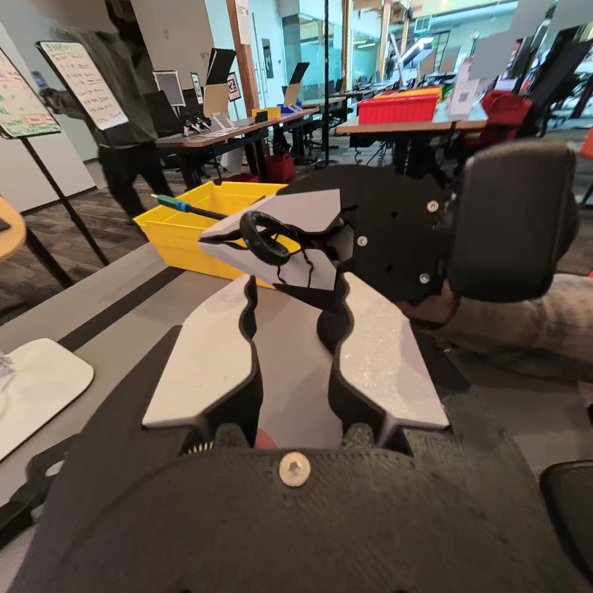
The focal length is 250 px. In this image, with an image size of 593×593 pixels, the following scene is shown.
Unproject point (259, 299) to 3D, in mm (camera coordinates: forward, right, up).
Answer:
(400, -59, -4)

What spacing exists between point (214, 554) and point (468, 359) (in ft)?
1.056

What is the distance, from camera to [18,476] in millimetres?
235

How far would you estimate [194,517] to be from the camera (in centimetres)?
4.3

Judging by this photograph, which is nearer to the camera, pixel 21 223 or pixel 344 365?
pixel 344 365

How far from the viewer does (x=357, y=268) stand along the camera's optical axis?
0.152 m

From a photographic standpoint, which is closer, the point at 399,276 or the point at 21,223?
the point at 399,276

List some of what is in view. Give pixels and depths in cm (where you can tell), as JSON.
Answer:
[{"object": "red bin", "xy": [397, 109], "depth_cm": 135.0}, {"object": "yellow bin", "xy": [179, 234], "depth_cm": 40.7}, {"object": "grey table", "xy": [128, 304], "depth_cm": 42.0}, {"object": "person", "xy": [128, 128]}]

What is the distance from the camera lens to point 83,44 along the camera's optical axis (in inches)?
49.18

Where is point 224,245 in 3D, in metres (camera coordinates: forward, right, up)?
(0.167, -0.048, 0.034)

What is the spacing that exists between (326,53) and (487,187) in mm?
3933

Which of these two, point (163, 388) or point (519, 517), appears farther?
point (163, 388)

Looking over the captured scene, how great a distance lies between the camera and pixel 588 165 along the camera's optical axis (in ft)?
9.441

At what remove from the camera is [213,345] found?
0.270 ft

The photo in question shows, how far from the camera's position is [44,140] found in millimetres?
3262

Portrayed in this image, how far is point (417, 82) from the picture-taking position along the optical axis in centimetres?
340.6

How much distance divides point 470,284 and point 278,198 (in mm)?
119

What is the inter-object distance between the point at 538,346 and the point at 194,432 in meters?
0.292
